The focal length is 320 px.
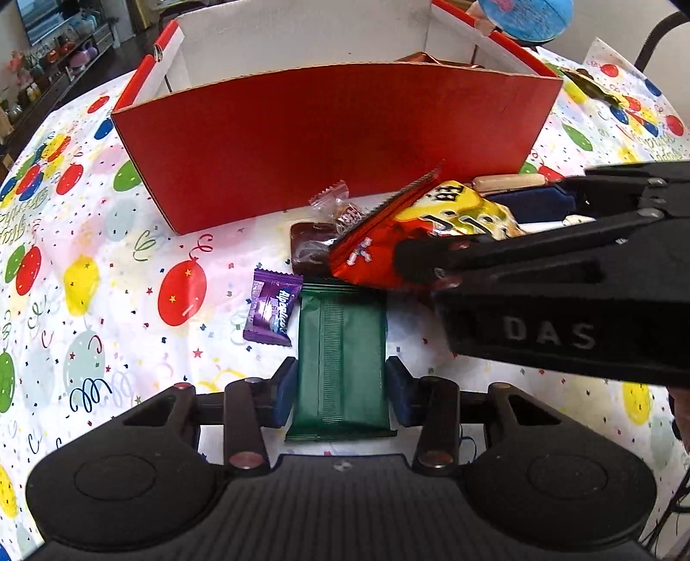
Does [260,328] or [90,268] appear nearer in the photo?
[260,328]

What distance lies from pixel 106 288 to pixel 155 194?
0.082 metres

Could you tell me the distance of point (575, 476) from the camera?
4.4 cm

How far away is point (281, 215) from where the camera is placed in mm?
216

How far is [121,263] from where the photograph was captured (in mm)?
197

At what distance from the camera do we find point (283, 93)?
0.436ft

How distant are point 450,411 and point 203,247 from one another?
18.3cm

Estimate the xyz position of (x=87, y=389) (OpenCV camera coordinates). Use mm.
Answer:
(-167, 67, 155)

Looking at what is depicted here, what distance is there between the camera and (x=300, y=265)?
178 millimetres

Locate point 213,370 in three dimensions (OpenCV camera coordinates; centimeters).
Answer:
(-7.2, 4.6, 16.8)

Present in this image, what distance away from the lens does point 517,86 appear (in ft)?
0.483

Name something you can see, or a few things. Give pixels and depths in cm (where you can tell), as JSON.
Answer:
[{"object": "balloon tablecloth", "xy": [108, 259], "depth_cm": 19.9}, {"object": "purple candy", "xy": [272, 312], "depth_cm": 17.1}, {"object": "clear-wrapped sweet", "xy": [336, 202]}, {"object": "green wrapped bar", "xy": [340, 358], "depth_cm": 15.5}, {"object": "dark wrapper", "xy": [595, 86]}, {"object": "brown packet", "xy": [308, 254], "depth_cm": 17.8}]

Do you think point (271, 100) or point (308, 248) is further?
point (308, 248)

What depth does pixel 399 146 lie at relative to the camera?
0.186m

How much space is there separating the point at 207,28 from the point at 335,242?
28.6 cm

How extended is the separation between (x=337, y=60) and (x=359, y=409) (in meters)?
0.355

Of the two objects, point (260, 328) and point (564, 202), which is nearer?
point (564, 202)

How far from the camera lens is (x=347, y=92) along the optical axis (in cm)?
14.0
